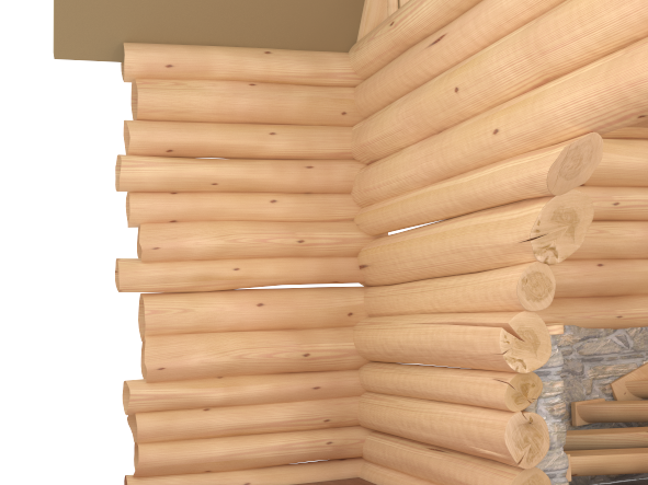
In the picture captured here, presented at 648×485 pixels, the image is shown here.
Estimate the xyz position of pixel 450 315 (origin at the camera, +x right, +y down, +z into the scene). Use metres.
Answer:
(1.05, 0.61, 8.07)

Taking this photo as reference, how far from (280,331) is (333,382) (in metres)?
0.76

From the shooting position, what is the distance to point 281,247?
9.78m

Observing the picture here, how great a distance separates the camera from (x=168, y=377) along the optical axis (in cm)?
933

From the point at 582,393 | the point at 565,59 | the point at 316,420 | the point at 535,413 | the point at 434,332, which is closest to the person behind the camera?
the point at 565,59

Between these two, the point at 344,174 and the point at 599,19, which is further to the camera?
the point at 344,174

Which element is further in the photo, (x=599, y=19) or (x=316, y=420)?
(x=316, y=420)

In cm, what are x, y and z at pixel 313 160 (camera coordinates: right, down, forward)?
(-11, -83, 999)

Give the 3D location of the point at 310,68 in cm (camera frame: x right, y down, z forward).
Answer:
(-13, -176, 999)

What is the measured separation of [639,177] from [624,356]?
5.48 ft

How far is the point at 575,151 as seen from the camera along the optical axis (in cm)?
635

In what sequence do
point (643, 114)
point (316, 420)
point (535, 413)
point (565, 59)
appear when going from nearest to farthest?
point (643, 114) → point (565, 59) → point (535, 413) → point (316, 420)

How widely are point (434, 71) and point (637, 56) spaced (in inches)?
119

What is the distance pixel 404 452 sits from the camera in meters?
8.91

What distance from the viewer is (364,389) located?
9947mm

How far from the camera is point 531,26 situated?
6676 millimetres

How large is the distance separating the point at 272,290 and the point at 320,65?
2.35 meters

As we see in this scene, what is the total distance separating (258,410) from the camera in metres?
9.62

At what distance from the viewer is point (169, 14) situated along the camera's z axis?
9.50 metres

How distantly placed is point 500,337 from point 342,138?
144 inches

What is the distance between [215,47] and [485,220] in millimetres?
3654

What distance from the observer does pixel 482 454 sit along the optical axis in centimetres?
748

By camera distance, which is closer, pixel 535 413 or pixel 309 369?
pixel 535 413
